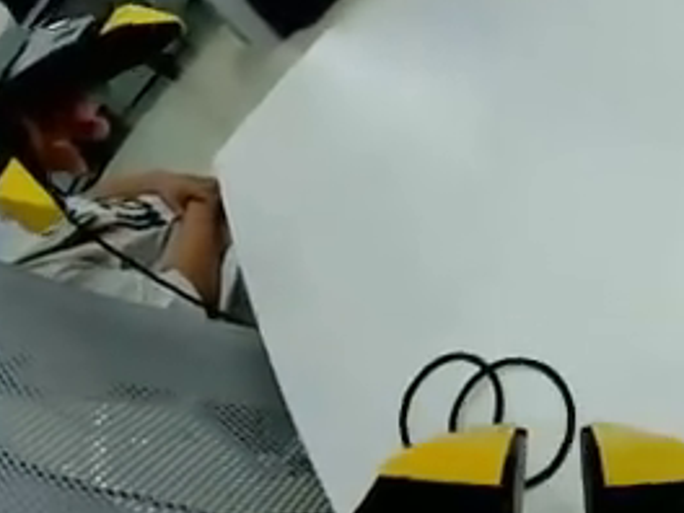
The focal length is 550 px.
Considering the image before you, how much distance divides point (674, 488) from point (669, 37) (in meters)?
0.196

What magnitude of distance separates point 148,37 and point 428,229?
0.525 feet

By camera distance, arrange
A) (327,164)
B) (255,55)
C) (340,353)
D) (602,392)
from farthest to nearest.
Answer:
(255,55), (327,164), (340,353), (602,392)

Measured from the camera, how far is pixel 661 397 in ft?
0.421

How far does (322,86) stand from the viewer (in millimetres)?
443

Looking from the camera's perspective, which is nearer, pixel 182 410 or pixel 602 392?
pixel 602 392

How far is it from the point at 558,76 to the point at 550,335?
0.132 meters

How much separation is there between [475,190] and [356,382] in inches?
3.81

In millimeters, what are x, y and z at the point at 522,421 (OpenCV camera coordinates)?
(52, 52, 159)

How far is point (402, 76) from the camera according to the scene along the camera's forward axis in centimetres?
34.6

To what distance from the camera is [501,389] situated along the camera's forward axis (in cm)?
17.1

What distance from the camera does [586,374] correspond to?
0.150m

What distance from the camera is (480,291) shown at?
199 millimetres

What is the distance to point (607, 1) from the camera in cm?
23.4

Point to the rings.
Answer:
[485,400]

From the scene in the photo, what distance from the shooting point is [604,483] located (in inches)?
3.21

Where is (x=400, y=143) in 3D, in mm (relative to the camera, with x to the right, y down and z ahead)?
(32, -62, 299)

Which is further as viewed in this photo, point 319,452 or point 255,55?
point 255,55
